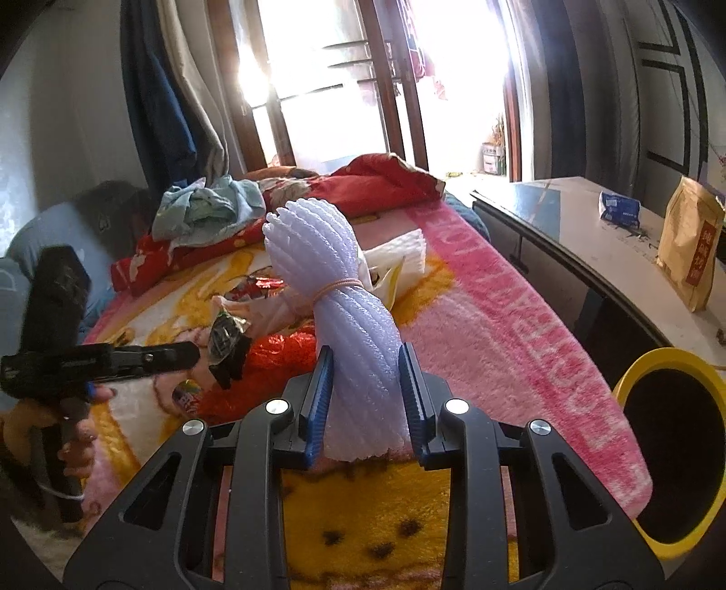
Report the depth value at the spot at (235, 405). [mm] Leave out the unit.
177
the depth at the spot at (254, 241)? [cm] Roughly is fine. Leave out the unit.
51
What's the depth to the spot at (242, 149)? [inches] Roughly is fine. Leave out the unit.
53
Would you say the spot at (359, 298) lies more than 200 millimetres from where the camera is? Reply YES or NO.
NO.
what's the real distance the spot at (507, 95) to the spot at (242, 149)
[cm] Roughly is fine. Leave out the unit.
173
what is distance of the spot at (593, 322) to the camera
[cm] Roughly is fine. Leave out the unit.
49
